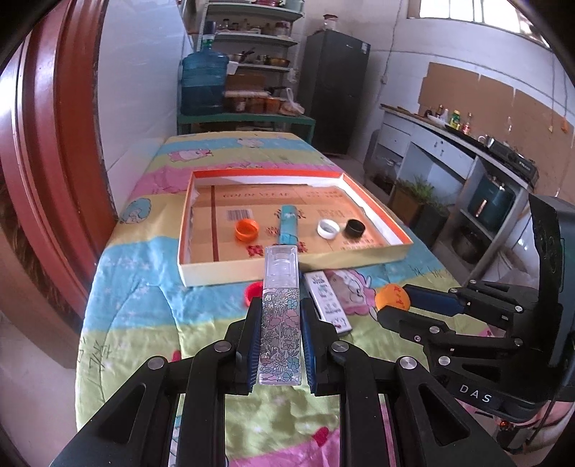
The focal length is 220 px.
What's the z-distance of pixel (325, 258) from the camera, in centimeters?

23.8

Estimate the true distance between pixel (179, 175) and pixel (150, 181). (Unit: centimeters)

6.3

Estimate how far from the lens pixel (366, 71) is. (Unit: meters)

1.870

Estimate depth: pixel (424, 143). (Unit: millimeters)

1086

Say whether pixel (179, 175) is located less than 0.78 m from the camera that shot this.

yes

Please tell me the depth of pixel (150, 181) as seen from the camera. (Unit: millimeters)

377

